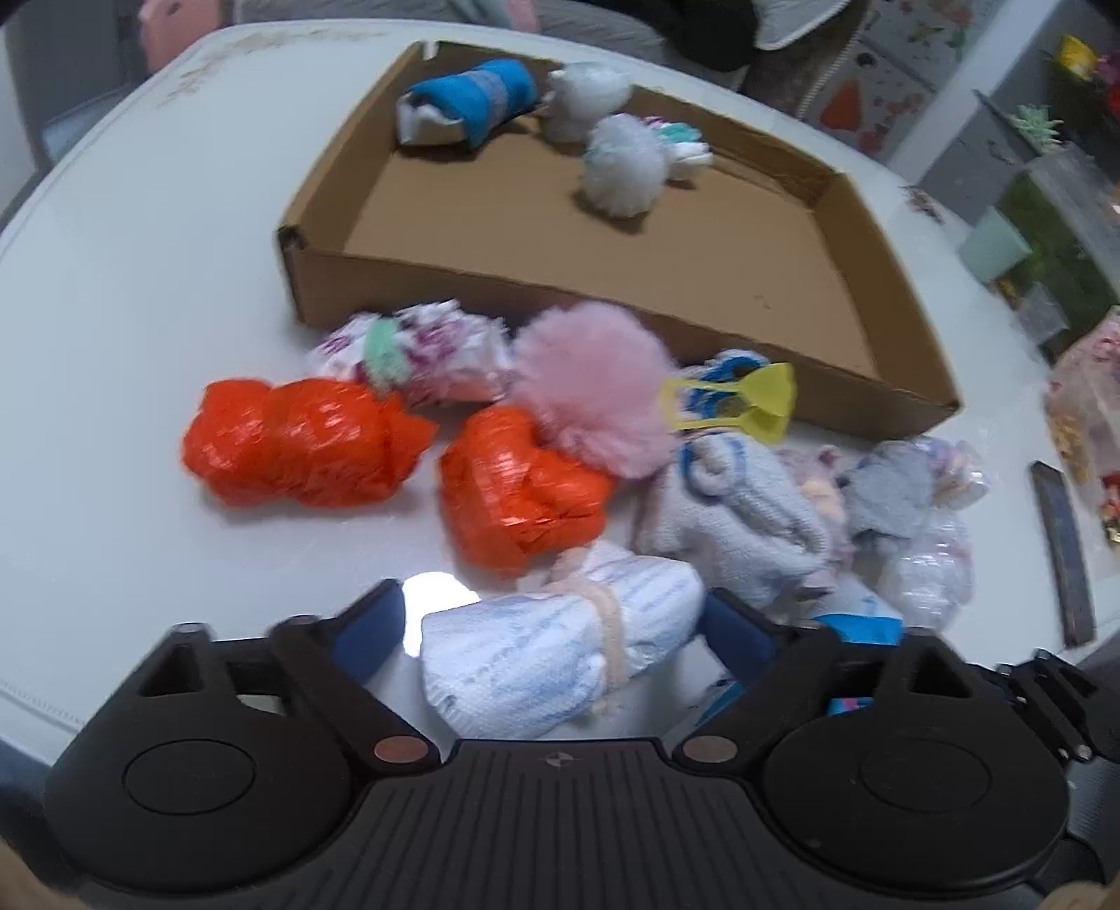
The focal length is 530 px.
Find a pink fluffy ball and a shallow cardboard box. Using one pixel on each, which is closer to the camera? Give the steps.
Pink fluffy ball: at (589, 371), depth: about 15.8 cm
Shallow cardboard box: at (771, 257), depth: about 28.5 cm
Comparison: 15.8 < 28.5
Closer: pink fluffy ball
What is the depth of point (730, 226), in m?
0.28
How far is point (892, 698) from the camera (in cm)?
7.4
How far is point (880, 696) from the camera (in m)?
0.07
